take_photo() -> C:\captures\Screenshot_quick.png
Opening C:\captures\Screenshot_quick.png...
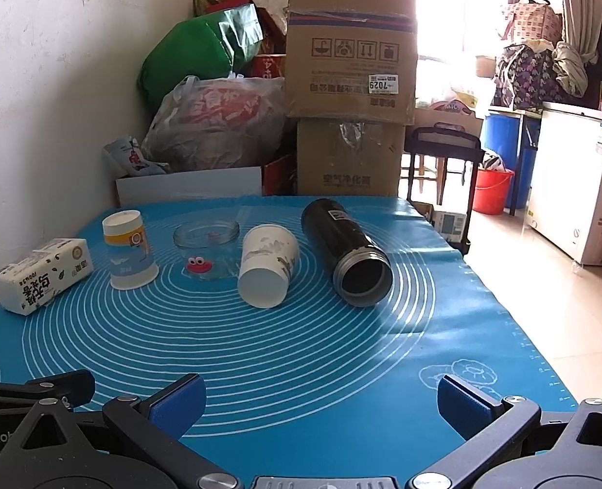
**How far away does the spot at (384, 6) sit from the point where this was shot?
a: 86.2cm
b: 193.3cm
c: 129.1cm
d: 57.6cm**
d

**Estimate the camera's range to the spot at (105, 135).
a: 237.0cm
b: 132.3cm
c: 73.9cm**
c

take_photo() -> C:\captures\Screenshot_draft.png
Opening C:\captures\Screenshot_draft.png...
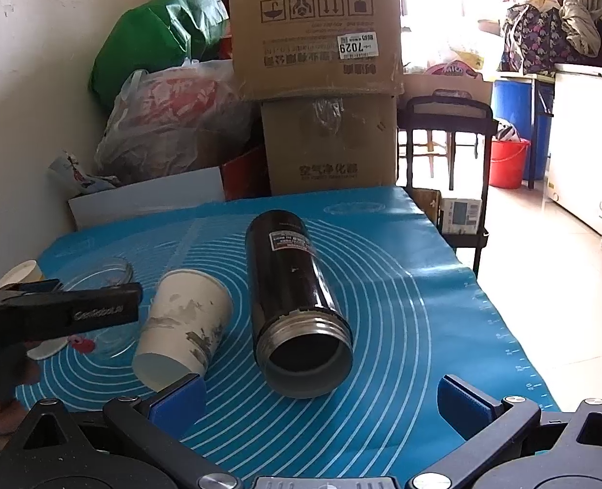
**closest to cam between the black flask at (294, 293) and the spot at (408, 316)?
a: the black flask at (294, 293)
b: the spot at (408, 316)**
a

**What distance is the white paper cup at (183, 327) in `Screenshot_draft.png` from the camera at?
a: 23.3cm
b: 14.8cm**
a

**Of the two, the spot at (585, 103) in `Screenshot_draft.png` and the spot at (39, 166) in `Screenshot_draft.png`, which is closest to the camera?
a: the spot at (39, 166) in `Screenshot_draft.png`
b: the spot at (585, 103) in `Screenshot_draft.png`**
a

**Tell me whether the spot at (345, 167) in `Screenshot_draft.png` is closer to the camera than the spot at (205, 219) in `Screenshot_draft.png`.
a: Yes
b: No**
b

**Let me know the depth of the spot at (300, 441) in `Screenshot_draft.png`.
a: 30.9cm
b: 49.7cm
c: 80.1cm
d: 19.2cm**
d

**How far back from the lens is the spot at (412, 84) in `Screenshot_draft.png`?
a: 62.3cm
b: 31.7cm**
a

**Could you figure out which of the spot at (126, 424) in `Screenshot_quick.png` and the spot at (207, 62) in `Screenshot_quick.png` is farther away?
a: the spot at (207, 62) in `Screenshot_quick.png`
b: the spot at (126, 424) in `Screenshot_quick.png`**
a

